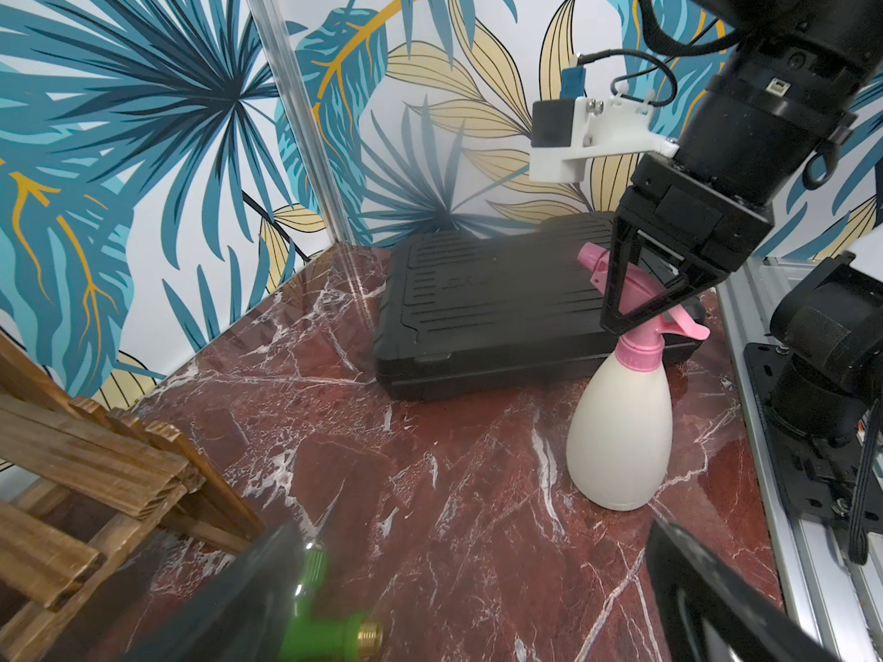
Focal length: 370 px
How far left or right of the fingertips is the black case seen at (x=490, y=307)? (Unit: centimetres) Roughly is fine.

Right 2 centimeters

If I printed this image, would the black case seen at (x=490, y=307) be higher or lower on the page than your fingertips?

Higher

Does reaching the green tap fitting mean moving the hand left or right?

Left

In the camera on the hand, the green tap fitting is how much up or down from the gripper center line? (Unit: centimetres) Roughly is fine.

Down 20 centimeters

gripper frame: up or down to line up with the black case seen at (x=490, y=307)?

Down

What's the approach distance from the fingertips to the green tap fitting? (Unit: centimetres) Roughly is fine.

7 centimeters

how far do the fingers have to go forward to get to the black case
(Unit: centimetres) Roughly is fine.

34 centimeters

